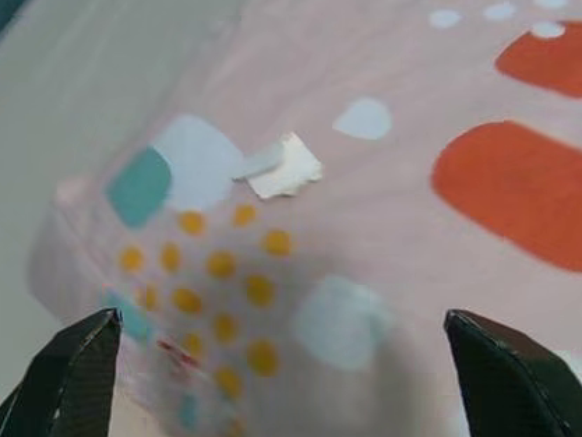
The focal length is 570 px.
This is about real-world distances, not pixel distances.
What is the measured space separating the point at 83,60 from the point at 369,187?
52.2 cm

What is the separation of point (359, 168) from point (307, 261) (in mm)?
42

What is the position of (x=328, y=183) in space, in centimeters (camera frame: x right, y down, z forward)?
(1.4, -1.4, 22.5)

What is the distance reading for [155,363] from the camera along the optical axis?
0.252 metres

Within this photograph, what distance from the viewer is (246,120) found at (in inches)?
10.48

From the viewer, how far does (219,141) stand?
0.878 feet

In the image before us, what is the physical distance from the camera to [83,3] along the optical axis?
697 mm

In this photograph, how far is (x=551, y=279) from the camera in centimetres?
17.2

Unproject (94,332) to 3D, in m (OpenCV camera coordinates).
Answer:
(-0.036, 0.021, 0.096)

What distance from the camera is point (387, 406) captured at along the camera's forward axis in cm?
17.9

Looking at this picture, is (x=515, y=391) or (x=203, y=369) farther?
(x=203, y=369)

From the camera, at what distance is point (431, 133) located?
21.7 centimetres

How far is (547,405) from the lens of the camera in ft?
0.263

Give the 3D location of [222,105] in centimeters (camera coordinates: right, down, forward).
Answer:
(-3.5, -5.7, 28.1)

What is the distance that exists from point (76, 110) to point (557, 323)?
0.533 metres

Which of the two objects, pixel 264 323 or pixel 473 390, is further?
pixel 264 323

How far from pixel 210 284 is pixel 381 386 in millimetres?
89

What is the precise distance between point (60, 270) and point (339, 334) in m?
0.196

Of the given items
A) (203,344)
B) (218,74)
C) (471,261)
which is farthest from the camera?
(218,74)

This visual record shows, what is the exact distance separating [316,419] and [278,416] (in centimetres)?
1.8

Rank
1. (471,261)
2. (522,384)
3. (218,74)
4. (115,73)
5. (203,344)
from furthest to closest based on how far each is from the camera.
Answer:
1. (115,73)
2. (218,74)
3. (203,344)
4. (471,261)
5. (522,384)

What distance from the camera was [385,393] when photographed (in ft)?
0.593
